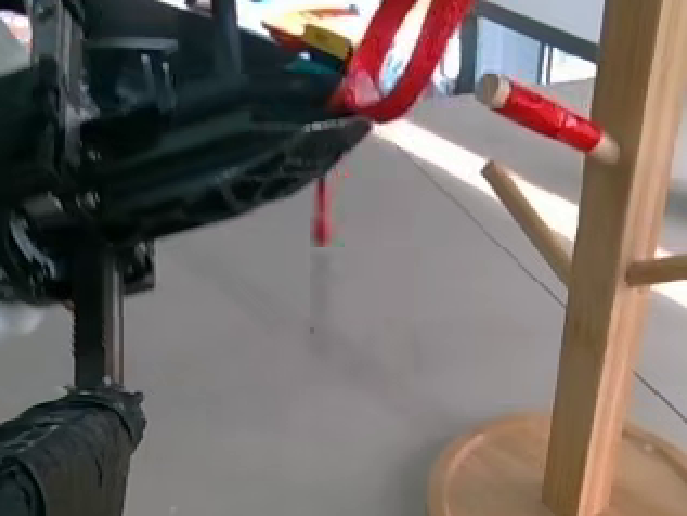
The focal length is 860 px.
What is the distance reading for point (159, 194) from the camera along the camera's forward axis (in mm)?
216

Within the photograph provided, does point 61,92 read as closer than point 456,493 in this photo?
Yes

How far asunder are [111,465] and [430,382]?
360 millimetres

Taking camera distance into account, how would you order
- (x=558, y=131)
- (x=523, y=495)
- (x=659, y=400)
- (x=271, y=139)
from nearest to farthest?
(x=271, y=139) → (x=558, y=131) → (x=523, y=495) → (x=659, y=400)

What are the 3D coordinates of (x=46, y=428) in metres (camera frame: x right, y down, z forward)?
(-0.029, 0.016, 0.080)

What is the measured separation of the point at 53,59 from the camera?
8.85 inches

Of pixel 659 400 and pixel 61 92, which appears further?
pixel 659 400

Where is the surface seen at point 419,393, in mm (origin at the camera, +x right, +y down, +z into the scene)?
(39, 70, 433)

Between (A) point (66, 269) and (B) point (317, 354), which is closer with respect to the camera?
(A) point (66, 269)

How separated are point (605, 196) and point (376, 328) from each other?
23.5cm

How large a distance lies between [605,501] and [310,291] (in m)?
0.236

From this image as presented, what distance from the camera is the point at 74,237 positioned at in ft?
0.744

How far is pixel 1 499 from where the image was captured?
0.221 feet

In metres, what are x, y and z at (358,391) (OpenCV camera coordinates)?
(0.008, 0.069, 0.436)

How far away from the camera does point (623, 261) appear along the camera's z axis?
0.274 metres

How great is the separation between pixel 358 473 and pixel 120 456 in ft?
0.984

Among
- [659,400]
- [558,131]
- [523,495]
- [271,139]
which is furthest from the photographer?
[659,400]

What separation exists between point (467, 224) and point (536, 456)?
9.98 inches

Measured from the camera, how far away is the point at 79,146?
0.222 meters

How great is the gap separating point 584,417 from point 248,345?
22.0 centimetres

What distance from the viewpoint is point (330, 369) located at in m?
0.453

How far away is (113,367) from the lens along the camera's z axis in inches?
9.38

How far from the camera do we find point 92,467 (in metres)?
0.084
